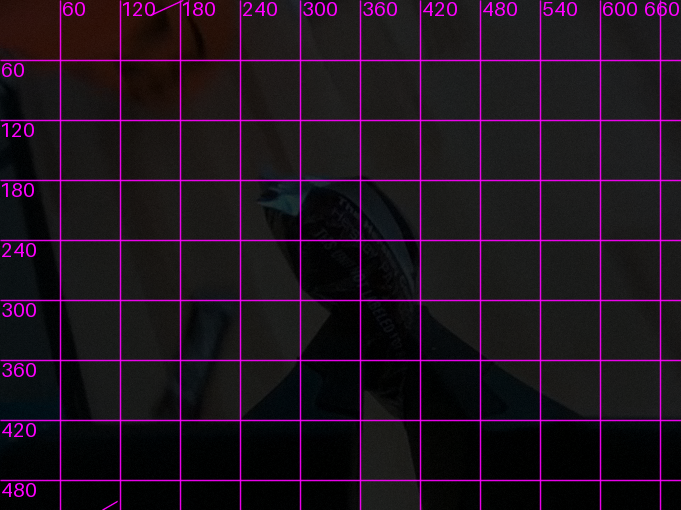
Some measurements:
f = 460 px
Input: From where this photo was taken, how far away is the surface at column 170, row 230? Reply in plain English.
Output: Roughly 30.1 cm from the viewpoint.
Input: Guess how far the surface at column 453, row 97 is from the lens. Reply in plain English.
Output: The camera is 25.1 cm from the surface at column 453, row 97.
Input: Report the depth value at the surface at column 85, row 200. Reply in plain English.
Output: I'd estimate 32.9 cm.
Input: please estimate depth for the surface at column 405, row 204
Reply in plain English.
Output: That's 25.2 cm.
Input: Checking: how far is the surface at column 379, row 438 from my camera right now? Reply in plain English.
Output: The surface at column 379, row 438 sits about 23.8 cm away.
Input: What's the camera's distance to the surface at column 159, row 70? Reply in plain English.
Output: About 27.4 cm.
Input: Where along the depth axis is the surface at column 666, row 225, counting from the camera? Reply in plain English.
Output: Its depth is about 20.9 cm.
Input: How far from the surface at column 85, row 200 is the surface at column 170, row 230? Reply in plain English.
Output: It's about 8.0 cm.
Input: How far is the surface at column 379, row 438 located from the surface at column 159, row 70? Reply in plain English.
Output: I'd say 24.4 cm.
